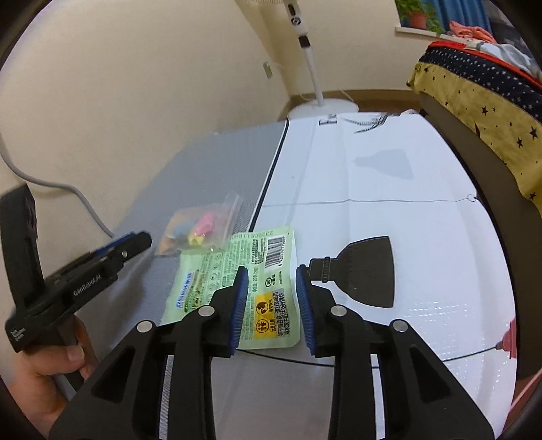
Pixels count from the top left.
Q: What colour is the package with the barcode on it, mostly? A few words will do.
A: Mostly green
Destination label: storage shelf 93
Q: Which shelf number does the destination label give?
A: The label gives shelf number 93.
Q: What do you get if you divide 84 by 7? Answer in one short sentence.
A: 84 divided by 7 is 12.
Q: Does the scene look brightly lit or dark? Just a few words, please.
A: Brightly lit
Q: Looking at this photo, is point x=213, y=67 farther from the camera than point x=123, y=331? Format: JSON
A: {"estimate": true}
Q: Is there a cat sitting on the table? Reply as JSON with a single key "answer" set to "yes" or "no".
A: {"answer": "no"}
